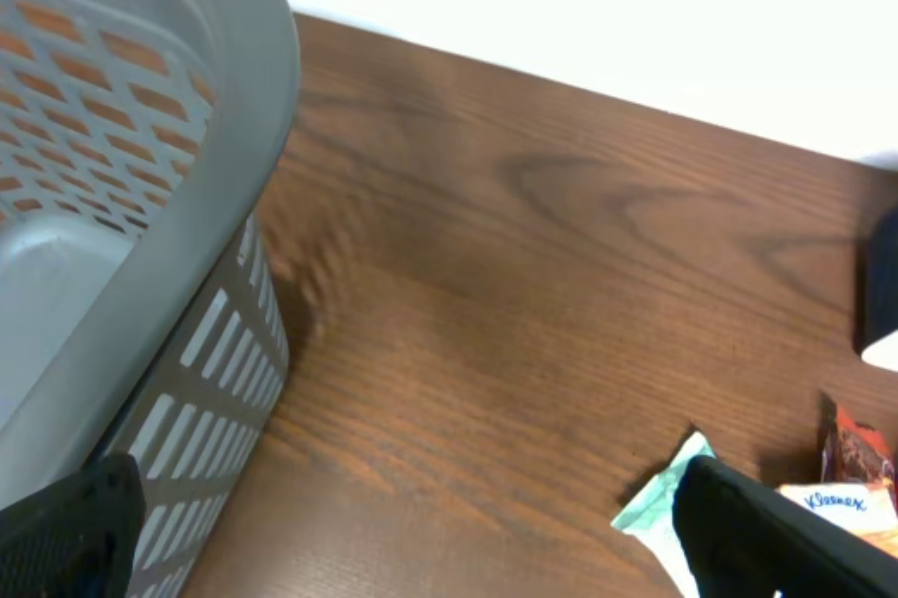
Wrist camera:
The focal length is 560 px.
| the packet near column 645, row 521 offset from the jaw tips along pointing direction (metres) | 0.171 |
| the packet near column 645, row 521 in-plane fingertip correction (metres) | right: 0.146, down: 0.204 |
